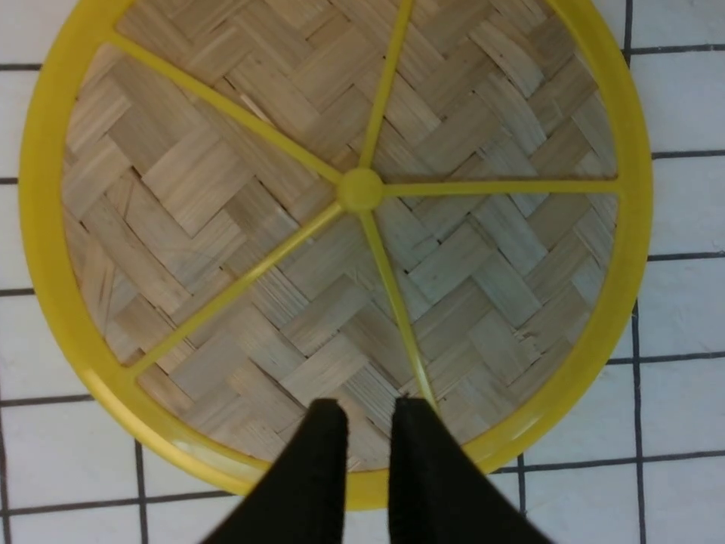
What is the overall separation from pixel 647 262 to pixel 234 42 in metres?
0.17

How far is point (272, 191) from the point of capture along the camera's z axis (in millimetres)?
213

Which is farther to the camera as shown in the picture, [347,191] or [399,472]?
[347,191]

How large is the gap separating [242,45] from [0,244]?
109 mm

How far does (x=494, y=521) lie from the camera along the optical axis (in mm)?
77

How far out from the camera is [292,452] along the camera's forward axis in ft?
0.31

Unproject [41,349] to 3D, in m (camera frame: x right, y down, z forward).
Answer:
(-0.112, 0.027, 0.239)

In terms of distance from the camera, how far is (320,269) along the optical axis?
0.22m

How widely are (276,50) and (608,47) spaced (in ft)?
0.38

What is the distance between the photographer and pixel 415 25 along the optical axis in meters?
0.22

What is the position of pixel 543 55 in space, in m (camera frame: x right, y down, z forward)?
(0.061, -0.073, 0.232)

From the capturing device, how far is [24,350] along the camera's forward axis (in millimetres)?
238

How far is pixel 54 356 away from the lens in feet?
0.79

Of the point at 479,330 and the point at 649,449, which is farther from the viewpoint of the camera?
the point at 649,449

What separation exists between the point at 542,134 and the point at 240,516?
184 mm

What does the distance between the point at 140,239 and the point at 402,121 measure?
0.09m

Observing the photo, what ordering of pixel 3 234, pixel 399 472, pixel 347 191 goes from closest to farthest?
1. pixel 399 472
2. pixel 347 191
3. pixel 3 234

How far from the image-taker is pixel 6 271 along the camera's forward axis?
0.778ft

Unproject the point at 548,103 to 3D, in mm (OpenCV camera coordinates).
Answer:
(62, -57, 231)

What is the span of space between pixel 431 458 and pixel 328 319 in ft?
0.42

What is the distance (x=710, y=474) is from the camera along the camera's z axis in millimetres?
269

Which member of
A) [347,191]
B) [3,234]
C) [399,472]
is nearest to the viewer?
[399,472]

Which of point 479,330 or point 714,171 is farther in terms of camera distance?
point 714,171
